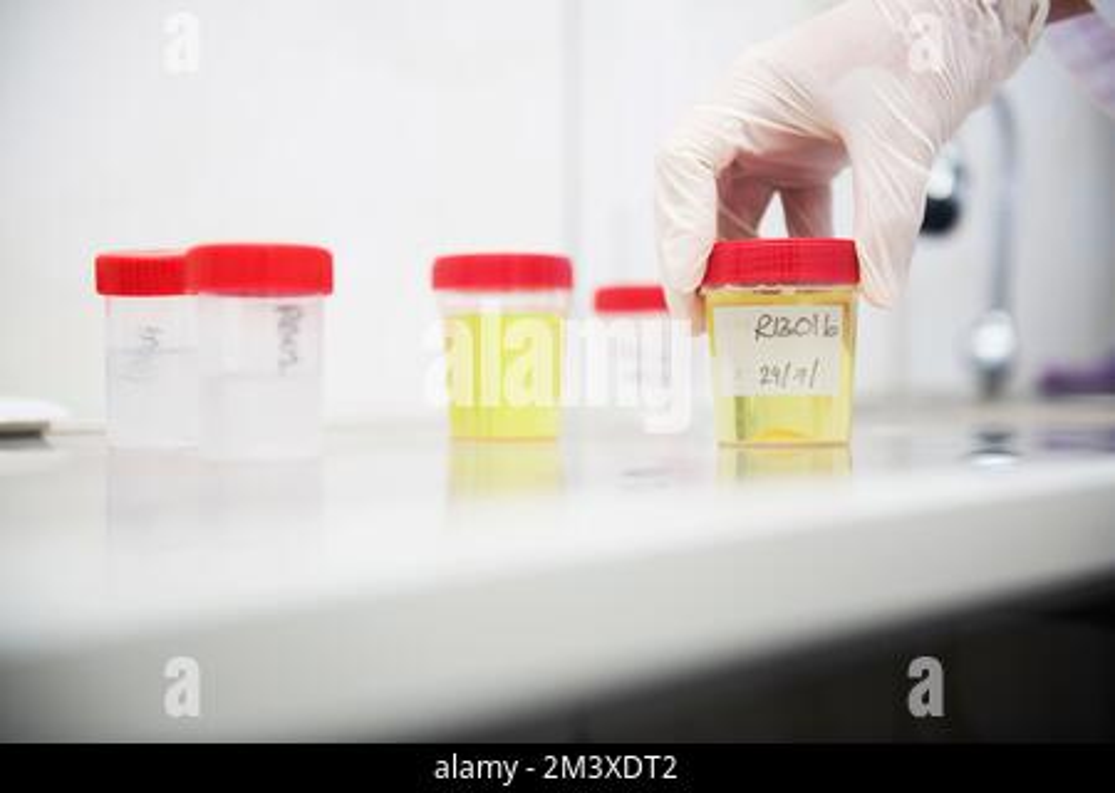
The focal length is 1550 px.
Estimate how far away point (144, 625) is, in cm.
30.5
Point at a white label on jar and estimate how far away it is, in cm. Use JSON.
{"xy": [779, 350], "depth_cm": 53.7}
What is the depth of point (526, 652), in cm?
32.7
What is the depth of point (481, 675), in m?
0.322
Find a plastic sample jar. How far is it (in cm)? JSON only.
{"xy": [261, 348], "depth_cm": 53.7}
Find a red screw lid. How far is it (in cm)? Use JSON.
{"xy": [781, 261], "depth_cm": 53.2}
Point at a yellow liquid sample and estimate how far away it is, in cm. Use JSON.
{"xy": [784, 407], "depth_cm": 54.7}
